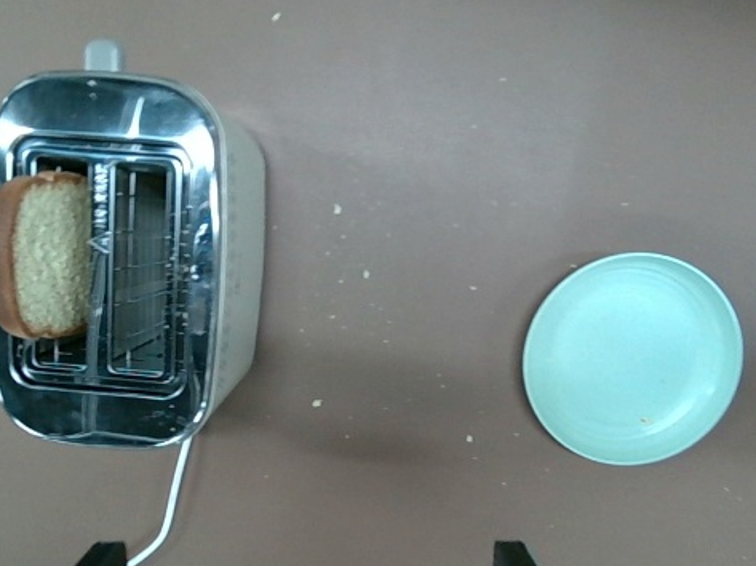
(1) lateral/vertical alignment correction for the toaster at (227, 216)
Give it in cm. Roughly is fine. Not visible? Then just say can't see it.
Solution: 7 cm left; 11 cm up
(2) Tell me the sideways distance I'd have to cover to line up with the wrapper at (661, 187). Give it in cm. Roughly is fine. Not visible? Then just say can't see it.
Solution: can't see it
